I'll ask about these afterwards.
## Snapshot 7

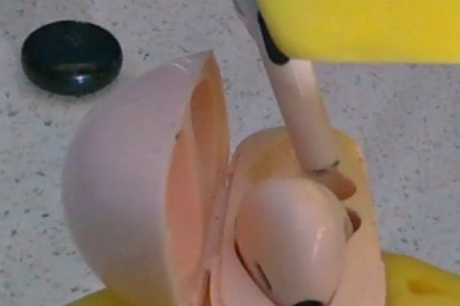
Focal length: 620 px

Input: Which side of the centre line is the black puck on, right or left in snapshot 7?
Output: Left.
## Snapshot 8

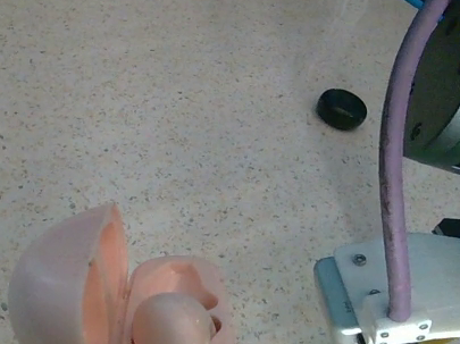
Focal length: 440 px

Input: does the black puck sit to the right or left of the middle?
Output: Right.
